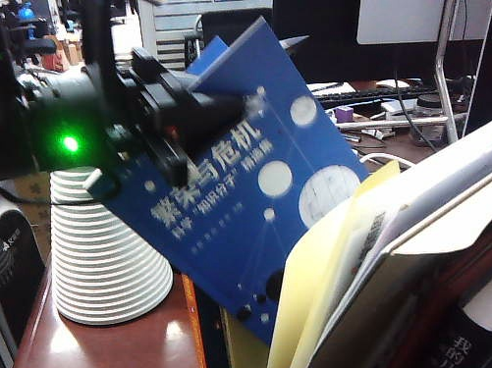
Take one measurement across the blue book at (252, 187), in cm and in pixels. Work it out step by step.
True size: about 16.1 cm
Edge pixels: (182, 271), (320, 106)
Apparent size = sqrt((320 - 182)^2 + (271 - 106)^2) = 215 px
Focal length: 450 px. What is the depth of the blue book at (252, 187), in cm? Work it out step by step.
Depth = focal length * true size / apparent size = 450 * 16.1 / 215 = 33.7 cm
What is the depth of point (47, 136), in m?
0.256
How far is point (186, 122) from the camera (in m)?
0.271
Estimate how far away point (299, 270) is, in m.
0.256
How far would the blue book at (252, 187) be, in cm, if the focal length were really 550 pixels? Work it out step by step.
Depth = focal length * true size / apparent size = 550 * 16.1 / 215 = 41.2 cm
